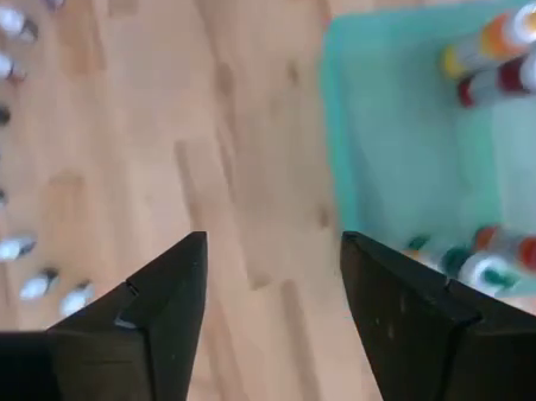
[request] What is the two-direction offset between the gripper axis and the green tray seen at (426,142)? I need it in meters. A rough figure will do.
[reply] 0.16 m right, then 0.04 m down
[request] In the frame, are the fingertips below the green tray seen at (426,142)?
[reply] yes
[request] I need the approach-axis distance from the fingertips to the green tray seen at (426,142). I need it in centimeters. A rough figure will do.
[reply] approx. 28 cm
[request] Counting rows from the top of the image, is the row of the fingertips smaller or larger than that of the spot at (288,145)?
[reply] larger
